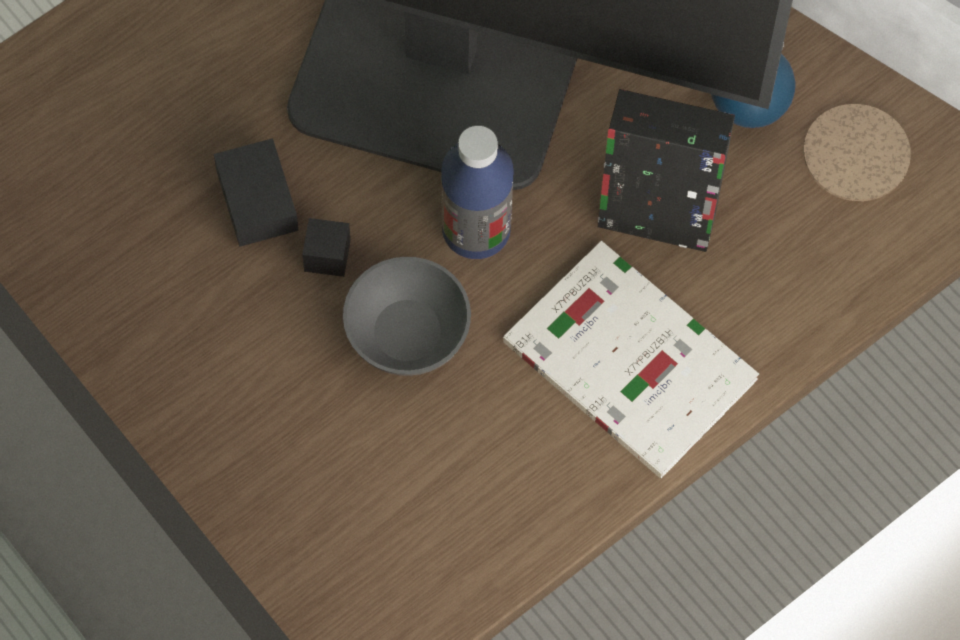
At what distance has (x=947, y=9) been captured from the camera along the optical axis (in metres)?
2.334

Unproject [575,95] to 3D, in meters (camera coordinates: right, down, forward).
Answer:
(0.080, -0.189, 2.434)

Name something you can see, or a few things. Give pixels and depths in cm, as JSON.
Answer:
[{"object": "coaster", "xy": [857, 152], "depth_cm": 241.1}, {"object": "cube", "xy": [326, 247], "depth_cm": 233.9}]

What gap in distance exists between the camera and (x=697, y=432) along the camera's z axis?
90.62 inches

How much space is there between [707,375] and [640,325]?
68 mm

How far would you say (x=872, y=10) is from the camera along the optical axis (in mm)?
2393

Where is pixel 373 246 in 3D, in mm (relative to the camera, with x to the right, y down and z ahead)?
(-87, -60, 2377)

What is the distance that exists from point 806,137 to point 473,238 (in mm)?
302

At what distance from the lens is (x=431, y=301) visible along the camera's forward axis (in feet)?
7.710

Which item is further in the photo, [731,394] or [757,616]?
[757,616]

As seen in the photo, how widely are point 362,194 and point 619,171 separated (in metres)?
0.236

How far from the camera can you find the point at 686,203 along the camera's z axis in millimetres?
2305

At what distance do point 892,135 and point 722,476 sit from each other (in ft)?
2.194

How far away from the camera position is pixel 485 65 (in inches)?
95.81

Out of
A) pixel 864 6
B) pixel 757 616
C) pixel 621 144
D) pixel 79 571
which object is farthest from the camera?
pixel 757 616

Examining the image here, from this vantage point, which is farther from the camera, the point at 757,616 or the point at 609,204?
the point at 757,616

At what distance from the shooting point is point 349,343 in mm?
2342

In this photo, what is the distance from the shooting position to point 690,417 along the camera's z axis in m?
2.307
